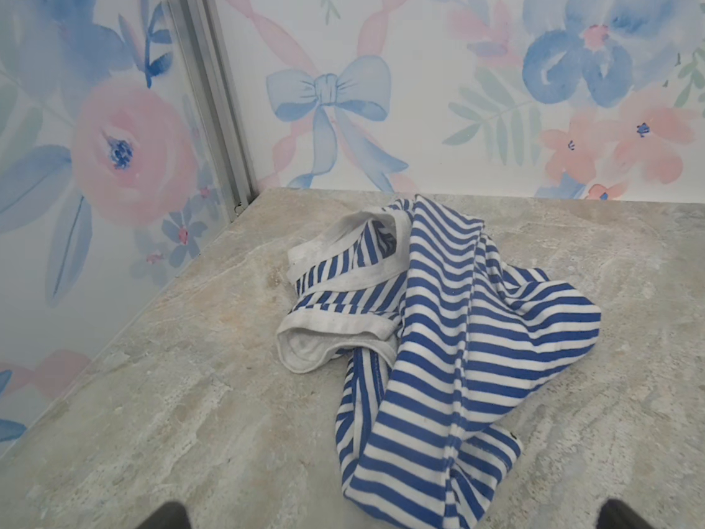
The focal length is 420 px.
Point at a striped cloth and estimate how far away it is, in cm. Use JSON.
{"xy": [454, 329], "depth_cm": 21.3}
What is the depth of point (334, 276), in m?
0.290
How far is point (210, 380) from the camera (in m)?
0.267
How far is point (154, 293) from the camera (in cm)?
41.8
